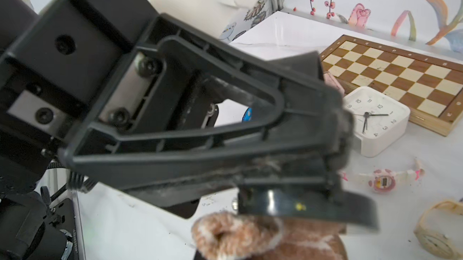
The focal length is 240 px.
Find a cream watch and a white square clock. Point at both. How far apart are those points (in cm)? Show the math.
Cream watch: at (453, 228), depth ≈ 27.3 cm
White square clock: at (375, 118), depth ≈ 36.0 cm
Gap across the image ≈ 11.9 cm
Depth gap = 36.0 - 27.3 = 8.7 cm
Distance = √(gap across the image² + depth gap²) = √(11.9² + 8.7²) = 14.7 cm
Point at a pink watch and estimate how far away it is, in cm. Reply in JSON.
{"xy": [380, 178], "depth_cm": 31.3}
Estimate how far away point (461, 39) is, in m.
0.45
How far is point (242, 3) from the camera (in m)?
0.13
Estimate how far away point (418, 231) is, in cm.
27.4
